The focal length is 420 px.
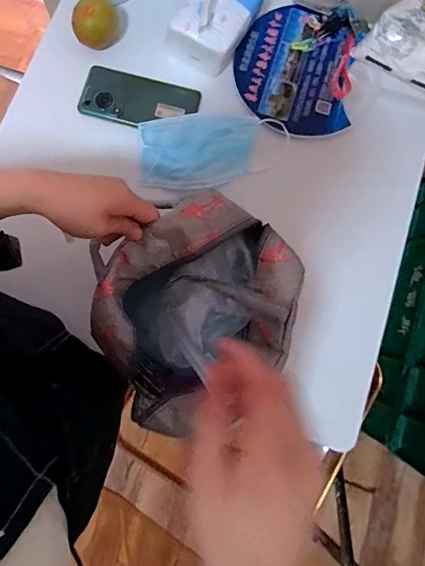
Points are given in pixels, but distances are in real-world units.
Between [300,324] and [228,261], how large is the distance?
0.237 metres

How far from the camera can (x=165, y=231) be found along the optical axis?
40.3 cm

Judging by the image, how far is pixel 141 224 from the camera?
15.67 inches

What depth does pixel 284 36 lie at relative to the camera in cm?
58.4

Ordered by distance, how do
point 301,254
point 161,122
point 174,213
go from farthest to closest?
point 301,254
point 161,122
point 174,213

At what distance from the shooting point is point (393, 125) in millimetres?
602

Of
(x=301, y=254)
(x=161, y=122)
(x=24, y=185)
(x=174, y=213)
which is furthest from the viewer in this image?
(x=301, y=254)

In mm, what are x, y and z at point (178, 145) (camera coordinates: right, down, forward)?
(-47, -195, 558)

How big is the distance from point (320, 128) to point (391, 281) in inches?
8.87

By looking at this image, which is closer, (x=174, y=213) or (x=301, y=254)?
(x=174, y=213)

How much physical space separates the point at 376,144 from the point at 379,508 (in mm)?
1093

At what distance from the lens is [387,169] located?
1.985ft

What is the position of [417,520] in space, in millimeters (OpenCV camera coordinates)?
(506, 576, 1353)

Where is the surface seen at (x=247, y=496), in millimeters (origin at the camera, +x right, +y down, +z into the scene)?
(14, 105, 254)

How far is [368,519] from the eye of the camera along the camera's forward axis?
1358 mm

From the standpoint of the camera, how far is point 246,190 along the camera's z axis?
58.6cm

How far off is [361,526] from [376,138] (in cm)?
112.2

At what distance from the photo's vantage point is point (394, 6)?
0.537 metres

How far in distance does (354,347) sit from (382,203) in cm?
19.6

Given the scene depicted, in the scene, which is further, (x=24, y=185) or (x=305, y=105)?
(x=305, y=105)

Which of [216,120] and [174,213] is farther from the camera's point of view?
[216,120]

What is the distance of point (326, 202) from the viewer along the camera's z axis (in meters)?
0.611

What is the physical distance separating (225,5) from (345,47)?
0.664 ft
